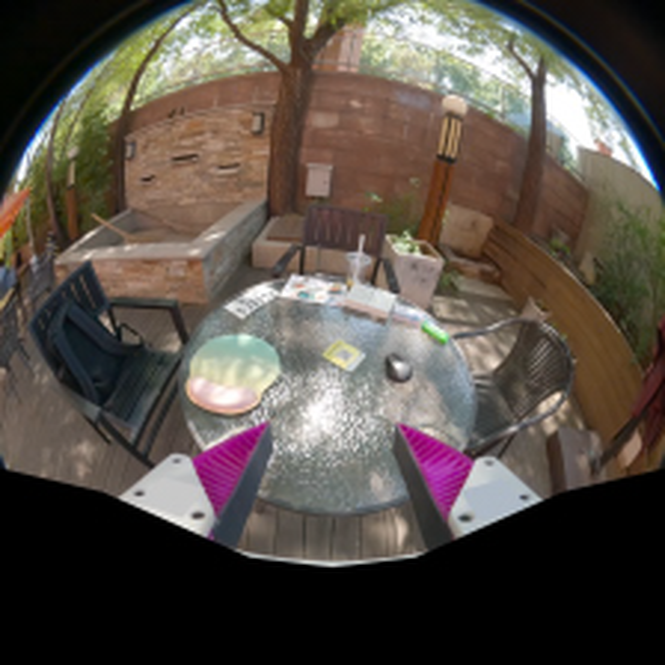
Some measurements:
Give an estimate of the distance between the round pale green mat at [233, 369] and the brick wall at [238, 155]. Reply in plain English. Looks like 3.28m.
How far back from the lens is the brick wall at [238, 155]? Reply in plain English. The depth is 2.63m.
Tell me the distance from the viewpoint to the round pale green mat at [233, 369]. Reply in plain English. 0.58m, roughly.
camera distance: the stone counter at [149, 253] less than the spot at [262, 354]? (yes/no) no
Please tell me the depth of the spot at [464, 138] as seen from the camera. Reply in plain English. That's 2.47m.
What is the depth value of the spot at [230, 411]? Reply in plain English. Around 0.49m.
Is the spot at [188, 221] more in the foreground than the spot at [434, 307]? (yes/no) no
Find the depth of the spot at [494, 176]. Reply in plain English. Roughly 2.77m.
